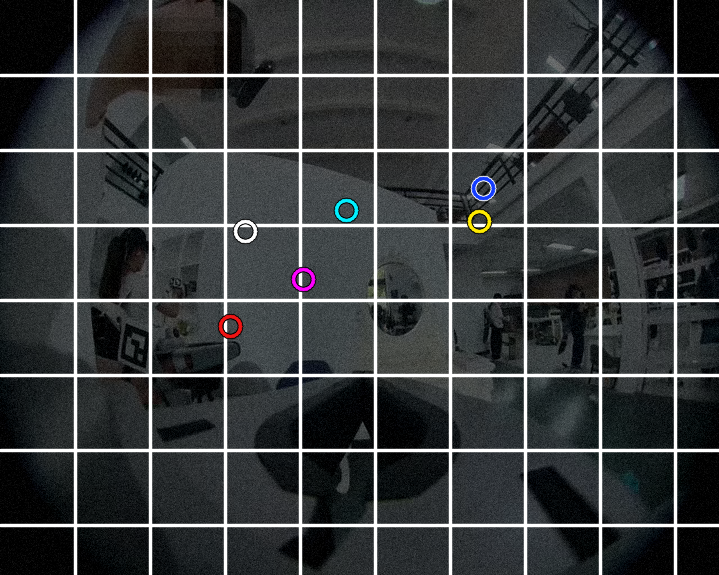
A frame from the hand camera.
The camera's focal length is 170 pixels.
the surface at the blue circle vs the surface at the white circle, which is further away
My answer is the surface at the blue circle.
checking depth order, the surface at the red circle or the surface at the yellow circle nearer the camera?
The surface at the red circle sits closer.
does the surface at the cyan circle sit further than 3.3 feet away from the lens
Yes
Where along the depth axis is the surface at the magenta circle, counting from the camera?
The surface at the magenta circle sits about 4.1 feet away.
